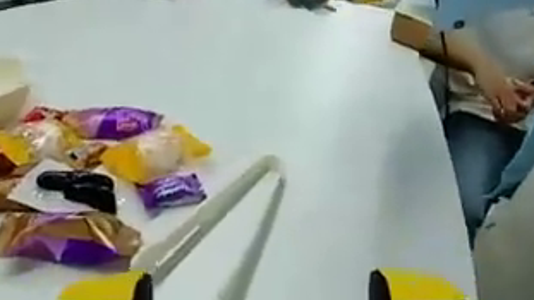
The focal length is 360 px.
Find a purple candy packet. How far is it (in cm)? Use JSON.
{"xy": [175, 189], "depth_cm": 22.5}
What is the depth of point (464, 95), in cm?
86.5
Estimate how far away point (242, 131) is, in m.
0.33
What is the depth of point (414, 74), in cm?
60.9
